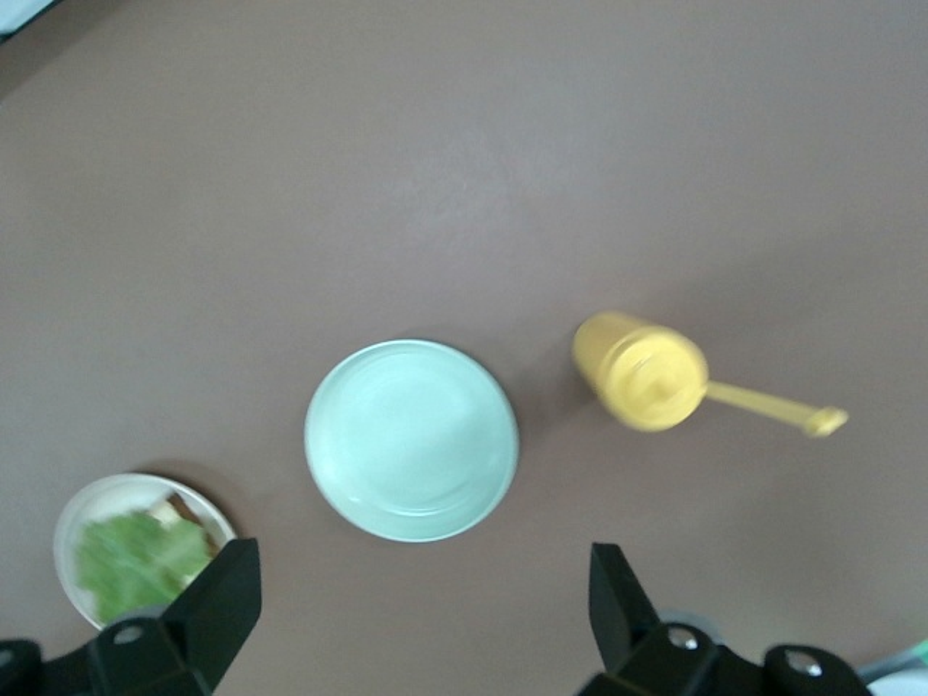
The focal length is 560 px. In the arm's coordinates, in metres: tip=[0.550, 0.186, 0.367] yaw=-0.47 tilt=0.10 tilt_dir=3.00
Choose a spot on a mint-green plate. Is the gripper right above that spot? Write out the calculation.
Mint-green plate: at (411, 427)
Where the gripper would land: (491, 354)
Gap right in the image ≈ -0.079 m
Gap up in the image ≈ -0.070 m
Image right, in the arm's axes = (cos(yaw), sin(yaw)) = (cos(-0.47), sin(-0.47)) = (0.892, -0.453)
Image up, in the arm's axes = (-sin(yaw), cos(yaw)) = (0.453, 0.892)
Move = gap right × image right + gap up × image up = -0.079 × (0.892, -0.453) + (-0.070) × (0.453, 0.892) = (-0.102, -0.027) m
Target = tip + move = (0.550, 0.186) + (-0.102, -0.027) = (0.448, 0.159) m
Length of the move = √((-0.102)² + (-0.027)²) = 0.106 m
Lined up (within 0.02 m)? 0.106 ≥ 0.02, so no
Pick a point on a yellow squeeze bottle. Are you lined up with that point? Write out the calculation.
Yellow squeeze bottle: at (645, 370)
Where the gripper would land: (491, 354)
Gap right in the image ≈ 0.105 m
Gap up in the image ≈ 0.017 m, ignoring height (the point only appears below the landing spot because of the viewpoint)
Image right, in the arm's axes = (cos(yaw), sin(yaw)) = (cos(-0.47), sin(-0.47)) = (0.892, -0.453)
Image up, in the arm's axes = (-sin(yaw), cos(yaw)) = (0.453, 0.892)
Move = gap right × image right + gap up × image up = 0.105 × (0.892, -0.453) + 0.017 × (0.453, 0.892) = (0.101, -0.032) m
Target = tip + move = (0.550, 0.186) + (0.101, -0.032) = (0.651, 0.154) m
Length of the move = √(0.101² + (-0.032)²) = 0.106 m
Lined up (within 0.02 m)? 0.106 ≥ 0.02, so no
